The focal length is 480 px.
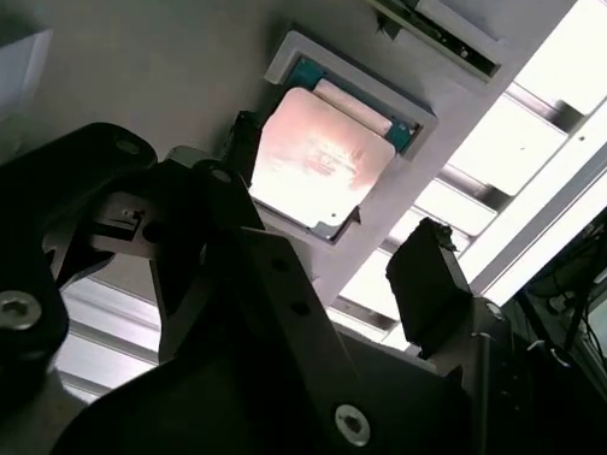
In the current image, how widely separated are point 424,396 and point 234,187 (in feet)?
0.199

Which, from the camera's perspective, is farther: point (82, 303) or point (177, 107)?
point (82, 303)

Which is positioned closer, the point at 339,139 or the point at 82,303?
the point at 339,139

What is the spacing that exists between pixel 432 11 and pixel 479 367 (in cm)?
9.3

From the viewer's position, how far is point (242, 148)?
0.439ft

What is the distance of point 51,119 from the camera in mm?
171

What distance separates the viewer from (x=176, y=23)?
15.4cm

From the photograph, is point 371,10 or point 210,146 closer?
point 371,10

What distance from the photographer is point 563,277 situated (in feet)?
3.988

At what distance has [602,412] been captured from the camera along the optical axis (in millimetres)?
95

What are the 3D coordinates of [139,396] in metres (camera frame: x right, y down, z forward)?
(-0.022, 0.022, 0.062)

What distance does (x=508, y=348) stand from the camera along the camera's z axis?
0.342ft

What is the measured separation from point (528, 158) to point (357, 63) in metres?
0.080

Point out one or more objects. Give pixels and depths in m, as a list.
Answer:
- cpu (316, 161): 0.163 m

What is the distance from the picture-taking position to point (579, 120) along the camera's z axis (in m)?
0.178

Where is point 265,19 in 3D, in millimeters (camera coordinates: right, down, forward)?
(-12, -67, 153)

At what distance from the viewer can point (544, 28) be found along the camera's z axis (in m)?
0.153

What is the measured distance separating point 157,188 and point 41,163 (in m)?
0.024
